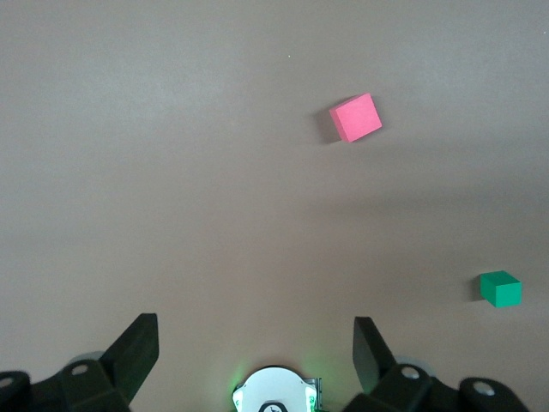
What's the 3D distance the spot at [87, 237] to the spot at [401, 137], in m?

~0.628 m

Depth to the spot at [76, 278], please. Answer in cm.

~67.1 cm

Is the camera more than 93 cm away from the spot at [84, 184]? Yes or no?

no

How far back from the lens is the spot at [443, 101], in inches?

~23.2 in

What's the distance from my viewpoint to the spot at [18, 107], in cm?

~58.0 cm

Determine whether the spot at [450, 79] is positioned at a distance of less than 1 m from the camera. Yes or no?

yes

